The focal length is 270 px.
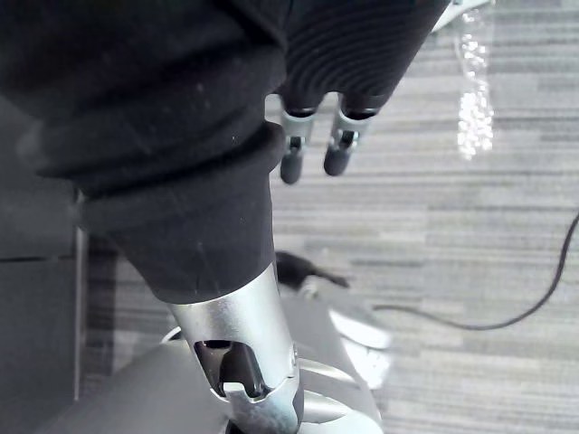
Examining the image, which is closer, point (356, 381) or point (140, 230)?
point (140, 230)

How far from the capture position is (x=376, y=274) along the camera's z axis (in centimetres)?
54.9

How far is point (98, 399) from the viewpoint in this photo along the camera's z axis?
0.545ft

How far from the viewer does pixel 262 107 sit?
0.197 ft

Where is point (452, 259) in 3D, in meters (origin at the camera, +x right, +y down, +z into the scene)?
(0.330, 0.065, 0.529)

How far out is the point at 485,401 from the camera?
0.51 meters

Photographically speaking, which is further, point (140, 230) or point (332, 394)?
point (332, 394)

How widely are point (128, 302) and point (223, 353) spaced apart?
0.68 meters

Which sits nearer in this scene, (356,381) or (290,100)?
(290,100)

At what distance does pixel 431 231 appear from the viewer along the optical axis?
1.759ft

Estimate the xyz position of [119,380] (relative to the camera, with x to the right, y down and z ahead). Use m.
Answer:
(-0.107, 0.101, 0.178)

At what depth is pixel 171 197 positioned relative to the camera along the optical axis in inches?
2.20

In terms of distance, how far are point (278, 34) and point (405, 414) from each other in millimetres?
677

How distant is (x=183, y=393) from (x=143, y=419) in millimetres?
23

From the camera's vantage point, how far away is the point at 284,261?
0.58 metres

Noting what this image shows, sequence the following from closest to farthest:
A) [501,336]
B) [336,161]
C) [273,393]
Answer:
[273,393]
[336,161]
[501,336]

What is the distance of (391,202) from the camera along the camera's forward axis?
21.59 inches

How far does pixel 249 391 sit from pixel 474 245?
1.880 ft

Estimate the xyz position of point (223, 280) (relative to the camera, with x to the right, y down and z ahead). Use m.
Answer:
(-0.016, 0.015, 0.073)

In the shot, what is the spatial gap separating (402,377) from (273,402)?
1.791 feet

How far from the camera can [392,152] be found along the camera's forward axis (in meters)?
0.55

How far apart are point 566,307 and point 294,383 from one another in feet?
2.14

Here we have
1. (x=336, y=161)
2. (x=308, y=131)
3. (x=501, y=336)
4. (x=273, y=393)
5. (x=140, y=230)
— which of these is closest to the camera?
(x=140, y=230)
